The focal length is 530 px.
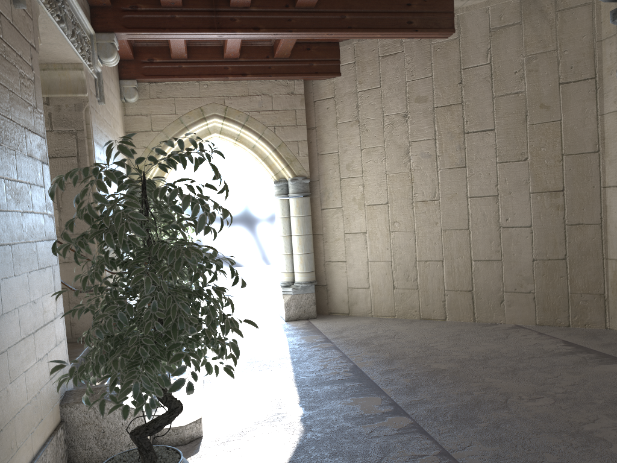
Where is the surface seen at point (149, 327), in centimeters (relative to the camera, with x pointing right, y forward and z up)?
(-56, 187, -25)

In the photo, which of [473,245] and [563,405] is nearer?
[563,405]

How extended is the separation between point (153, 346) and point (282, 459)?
47.7 inches

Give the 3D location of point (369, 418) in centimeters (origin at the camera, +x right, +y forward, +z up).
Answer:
(38, 330, -100)

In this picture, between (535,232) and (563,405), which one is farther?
(535,232)

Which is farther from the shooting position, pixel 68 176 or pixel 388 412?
pixel 388 412

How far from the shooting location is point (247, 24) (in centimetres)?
476

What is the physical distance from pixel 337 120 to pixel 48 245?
174 inches

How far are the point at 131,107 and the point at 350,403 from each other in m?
4.38

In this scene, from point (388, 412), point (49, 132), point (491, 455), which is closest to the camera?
point (491, 455)

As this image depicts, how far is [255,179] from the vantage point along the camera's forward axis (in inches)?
327

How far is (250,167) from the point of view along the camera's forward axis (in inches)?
326

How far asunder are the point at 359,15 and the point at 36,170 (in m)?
3.43

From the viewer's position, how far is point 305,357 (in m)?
4.85

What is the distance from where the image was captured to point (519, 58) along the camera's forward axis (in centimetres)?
533

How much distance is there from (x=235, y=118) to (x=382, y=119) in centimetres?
173

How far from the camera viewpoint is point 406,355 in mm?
4683

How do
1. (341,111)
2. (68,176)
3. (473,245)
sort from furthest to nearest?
(341,111), (473,245), (68,176)

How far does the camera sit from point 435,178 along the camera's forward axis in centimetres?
592

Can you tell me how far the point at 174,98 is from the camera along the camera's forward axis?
622 cm

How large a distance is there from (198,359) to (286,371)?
254 centimetres

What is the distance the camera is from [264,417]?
11.2 ft

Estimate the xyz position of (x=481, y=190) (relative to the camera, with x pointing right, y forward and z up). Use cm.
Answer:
(183, 566, 70)
